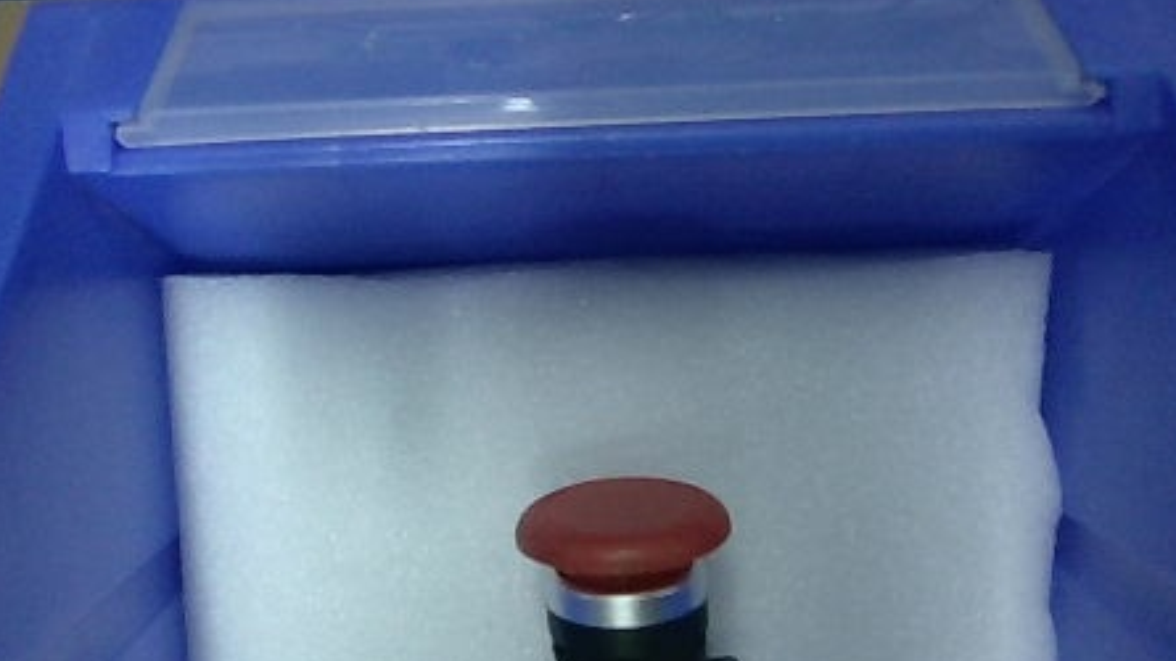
**The red button near 614,535 is how far from the camera?**
20.8 centimetres

**Give the true size of the red button near 614,535 along its longest axis.**
3.7 centimetres

